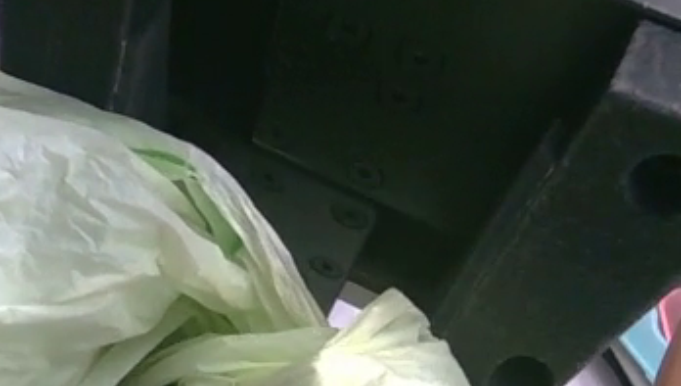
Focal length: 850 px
**What distance is there between the surface at (321, 53) and the surface at (224, 183)? No need to be exact. Don't use digits.**
two centimetres

**I'd like the distance from the camera to the surface at (406, 371). No need to be exact. Don't use digits.**
eleven centimetres

**Could you estimate how far the surface at (317, 44) is from the camera? No need to be exact. Don't use digits.**
twelve centimetres

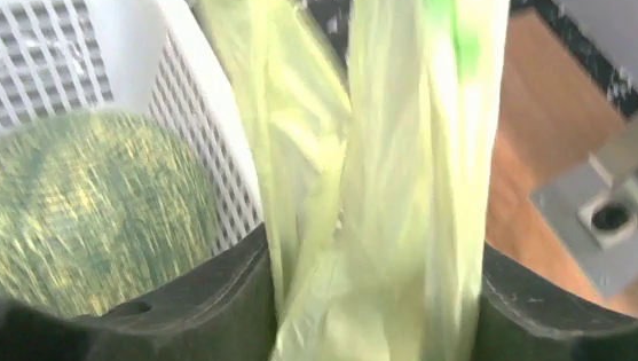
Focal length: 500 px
**What distance is there between the surface at (637, 190) and the surface at (404, 340)? No need to be exact. Don't use digits.**
thirty-two centimetres

**I'd like the distance from the camera to the surface at (260, 337). No need to be exact. Don't use digits.**
ten centimetres

**Could you estimate how far the surface at (541, 315) is from the camera? No need to be exact. Don't use digits.**
seven centimetres

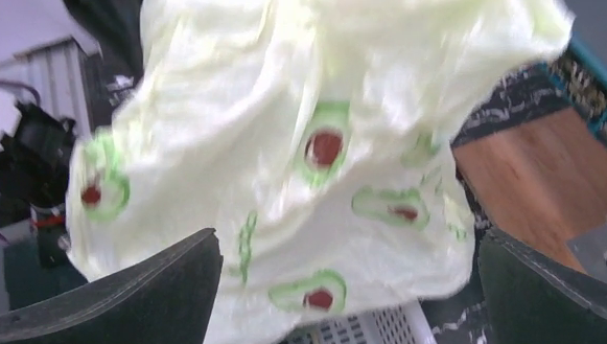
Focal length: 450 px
**What distance is there between the surface at (56, 186) and the surface at (79, 255)? No need to be exact. Don't use digits.**
thirty-eight centimetres

**I'd like the distance from the camera to the surface at (79, 255). No need to be exact. Don't use digits.**
twenty-five centimetres

**Could you estimate how far the surface at (56, 186) is from the camera? No need to be exact. Don't use digits.**
fifty-nine centimetres

